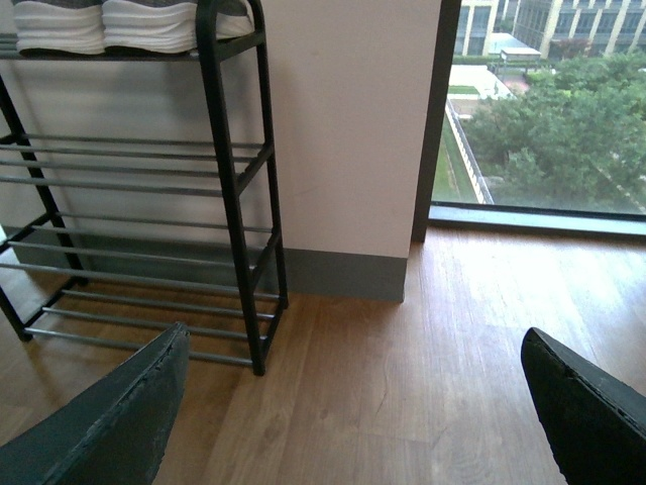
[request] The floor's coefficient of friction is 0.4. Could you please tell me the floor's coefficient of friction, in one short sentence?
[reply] The floor's coefficient of friction is 0.4.
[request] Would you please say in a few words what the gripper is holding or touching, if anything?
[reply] Nothing at all
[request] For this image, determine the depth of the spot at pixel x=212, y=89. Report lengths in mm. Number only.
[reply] 453
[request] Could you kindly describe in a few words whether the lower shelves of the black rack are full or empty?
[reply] They are empty
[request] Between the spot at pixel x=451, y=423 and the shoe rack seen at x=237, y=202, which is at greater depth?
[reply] spot at pixel x=451, y=423
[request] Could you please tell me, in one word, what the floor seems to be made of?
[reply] Wood
